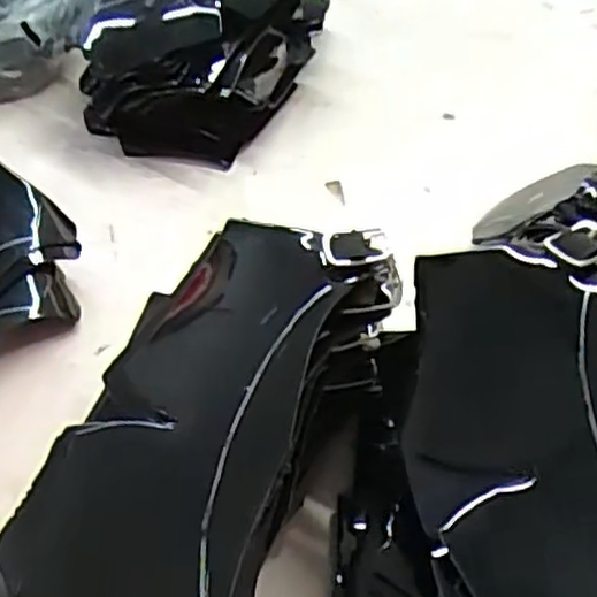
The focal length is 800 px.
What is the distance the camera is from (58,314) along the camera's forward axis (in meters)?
0.40

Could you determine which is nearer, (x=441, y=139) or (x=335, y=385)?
(x=335, y=385)

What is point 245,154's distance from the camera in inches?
19.73

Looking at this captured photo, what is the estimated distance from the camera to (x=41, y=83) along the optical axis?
552 mm

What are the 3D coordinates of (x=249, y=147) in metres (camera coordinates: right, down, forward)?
(-0.031, -0.095, 0.502)

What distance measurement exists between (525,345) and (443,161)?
0.28 m

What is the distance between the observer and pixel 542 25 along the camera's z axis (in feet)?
2.14

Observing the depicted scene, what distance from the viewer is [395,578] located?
0.878ft

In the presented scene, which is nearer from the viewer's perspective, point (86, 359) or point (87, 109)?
point (86, 359)

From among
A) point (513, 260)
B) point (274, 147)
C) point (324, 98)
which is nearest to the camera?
point (513, 260)

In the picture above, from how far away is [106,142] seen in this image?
516 millimetres

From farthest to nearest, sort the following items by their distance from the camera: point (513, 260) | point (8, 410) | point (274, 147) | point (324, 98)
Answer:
1. point (324, 98)
2. point (274, 147)
3. point (8, 410)
4. point (513, 260)

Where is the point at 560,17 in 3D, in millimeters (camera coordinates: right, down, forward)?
(208, -223, 648)

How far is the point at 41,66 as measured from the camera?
550 millimetres

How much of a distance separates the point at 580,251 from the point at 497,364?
57mm

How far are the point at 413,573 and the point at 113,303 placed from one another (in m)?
0.26

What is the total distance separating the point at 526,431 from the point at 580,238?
3.33 inches

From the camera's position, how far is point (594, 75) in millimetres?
600

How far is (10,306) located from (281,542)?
6.69 inches

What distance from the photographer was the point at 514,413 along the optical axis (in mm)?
331

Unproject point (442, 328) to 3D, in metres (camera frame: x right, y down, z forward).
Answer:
(0.057, 0.012, 0.319)

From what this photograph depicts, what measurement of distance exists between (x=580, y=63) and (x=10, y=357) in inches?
18.47

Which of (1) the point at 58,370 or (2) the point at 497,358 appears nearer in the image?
(2) the point at 497,358
